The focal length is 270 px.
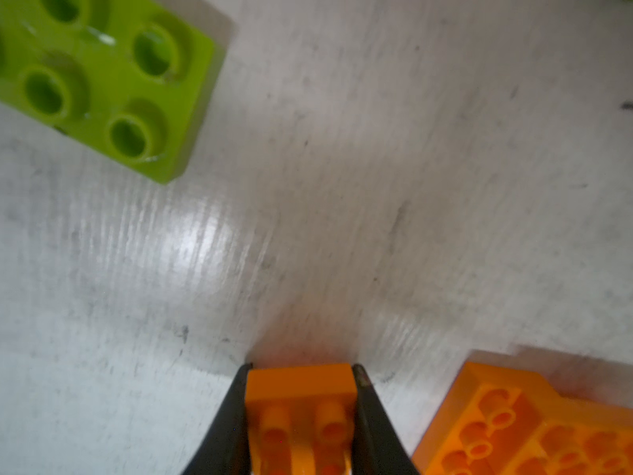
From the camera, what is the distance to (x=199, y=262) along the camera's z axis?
81mm

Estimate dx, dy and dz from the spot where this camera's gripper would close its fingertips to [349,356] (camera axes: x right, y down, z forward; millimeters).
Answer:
(17, -7, 5)

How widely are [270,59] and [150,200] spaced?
0.158 feet

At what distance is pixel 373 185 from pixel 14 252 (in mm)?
107

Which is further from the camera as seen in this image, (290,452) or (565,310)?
(565,310)

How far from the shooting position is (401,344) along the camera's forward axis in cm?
10.2

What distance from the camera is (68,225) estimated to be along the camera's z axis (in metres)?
0.072

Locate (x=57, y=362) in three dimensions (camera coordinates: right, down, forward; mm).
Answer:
(-90, 40, 88)

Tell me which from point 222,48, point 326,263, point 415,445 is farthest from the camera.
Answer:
point 415,445

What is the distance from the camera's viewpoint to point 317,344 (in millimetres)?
98

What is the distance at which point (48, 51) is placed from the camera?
0.178 ft

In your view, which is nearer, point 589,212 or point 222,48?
point 222,48

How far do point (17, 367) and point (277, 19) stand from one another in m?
0.133

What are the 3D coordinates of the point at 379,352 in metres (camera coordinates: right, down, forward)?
(0.023, 0.040, 0.102)

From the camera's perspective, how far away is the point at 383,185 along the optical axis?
3.12 inches

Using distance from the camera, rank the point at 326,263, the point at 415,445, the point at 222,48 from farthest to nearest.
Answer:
the point at 415,445 → the point at 326,263 → the point at 222,48

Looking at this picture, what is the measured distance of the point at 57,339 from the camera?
8.5 cm

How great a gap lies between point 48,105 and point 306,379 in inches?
3.64

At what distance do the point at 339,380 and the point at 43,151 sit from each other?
100 millimetres

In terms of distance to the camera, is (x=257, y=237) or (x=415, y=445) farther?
(x=415, y=445)

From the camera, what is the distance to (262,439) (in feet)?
0.237

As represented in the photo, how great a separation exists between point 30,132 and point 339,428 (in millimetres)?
109

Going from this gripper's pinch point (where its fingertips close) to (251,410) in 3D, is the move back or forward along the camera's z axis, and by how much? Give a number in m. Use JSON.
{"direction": "back", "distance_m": 0.018}

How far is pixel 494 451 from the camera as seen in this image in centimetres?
10.5

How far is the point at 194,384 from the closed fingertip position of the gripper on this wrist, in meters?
0.041

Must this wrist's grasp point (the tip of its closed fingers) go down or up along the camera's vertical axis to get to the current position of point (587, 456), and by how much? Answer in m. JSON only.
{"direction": "down", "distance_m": 0.022}

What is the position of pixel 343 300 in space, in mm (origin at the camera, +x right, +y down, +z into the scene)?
(9, 20, 92)
